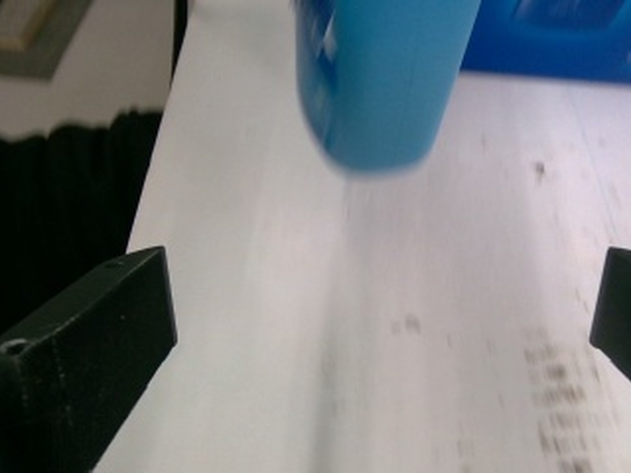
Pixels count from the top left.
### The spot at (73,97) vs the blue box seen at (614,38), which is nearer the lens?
The blue box seen at (614,38).

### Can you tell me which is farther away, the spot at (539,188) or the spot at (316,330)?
The spot at (539,188).

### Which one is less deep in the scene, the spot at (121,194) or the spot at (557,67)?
The spot at (557,67).

